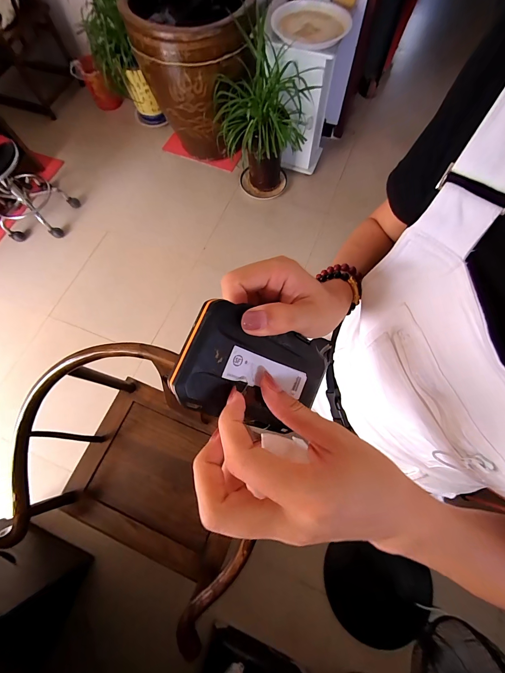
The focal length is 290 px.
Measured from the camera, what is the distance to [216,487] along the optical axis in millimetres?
163

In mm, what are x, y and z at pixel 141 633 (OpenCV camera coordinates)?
(-395, 1066, 1090)

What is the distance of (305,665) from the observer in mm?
1073

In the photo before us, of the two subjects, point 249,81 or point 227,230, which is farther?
point 227,230

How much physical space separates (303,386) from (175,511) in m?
0.896

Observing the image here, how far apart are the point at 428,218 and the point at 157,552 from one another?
1.066 m

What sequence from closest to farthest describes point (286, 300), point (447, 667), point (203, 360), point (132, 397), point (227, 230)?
point (203, 360) → point (286, 300) → point (447, 667) → point (132, 397) → point (227, 230)

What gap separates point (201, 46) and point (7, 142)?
1.098 metres

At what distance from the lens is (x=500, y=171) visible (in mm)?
167

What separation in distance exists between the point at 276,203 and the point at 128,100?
54.95 inches

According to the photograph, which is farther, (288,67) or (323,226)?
(323,226)

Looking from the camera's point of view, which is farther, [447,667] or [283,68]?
[283,68]

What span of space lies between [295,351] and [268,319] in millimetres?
47

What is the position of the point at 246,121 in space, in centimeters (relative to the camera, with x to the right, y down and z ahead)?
(-3.0, -108.9, 142.0)

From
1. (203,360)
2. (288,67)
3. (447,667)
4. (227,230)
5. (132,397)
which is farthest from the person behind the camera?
(227,230)

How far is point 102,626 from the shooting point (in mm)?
1076

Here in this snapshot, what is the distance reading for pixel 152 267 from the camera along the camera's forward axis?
1877 mm

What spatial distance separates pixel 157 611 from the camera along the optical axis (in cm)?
114.5

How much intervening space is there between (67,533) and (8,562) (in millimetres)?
267

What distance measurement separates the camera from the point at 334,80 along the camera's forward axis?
54.88 inches

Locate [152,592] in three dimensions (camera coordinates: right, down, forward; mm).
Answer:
(-394, 1008, 1189)

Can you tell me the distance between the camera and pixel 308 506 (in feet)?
0.490

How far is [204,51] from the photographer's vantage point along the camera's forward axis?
1.250 meters
